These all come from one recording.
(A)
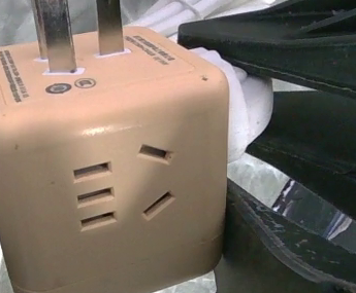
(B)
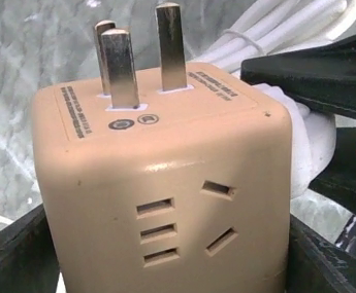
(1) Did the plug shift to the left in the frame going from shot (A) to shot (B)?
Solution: no
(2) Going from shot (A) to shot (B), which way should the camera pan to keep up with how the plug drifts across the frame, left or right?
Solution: right
